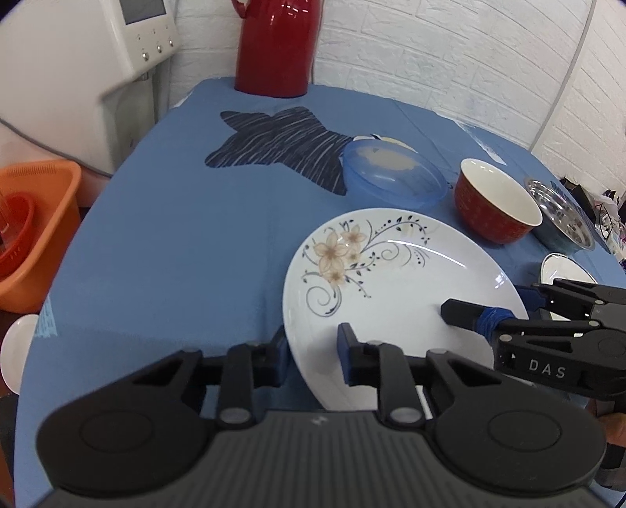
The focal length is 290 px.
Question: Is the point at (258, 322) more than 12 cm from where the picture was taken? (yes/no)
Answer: Yes.

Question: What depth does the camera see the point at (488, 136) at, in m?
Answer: 0.594 m.

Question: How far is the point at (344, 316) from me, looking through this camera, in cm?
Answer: 17.7 cm.

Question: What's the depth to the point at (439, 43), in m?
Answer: 0.468 m.

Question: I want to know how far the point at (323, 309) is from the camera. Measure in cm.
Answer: 17.4 cm.

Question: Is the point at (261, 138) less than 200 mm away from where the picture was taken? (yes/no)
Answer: No.

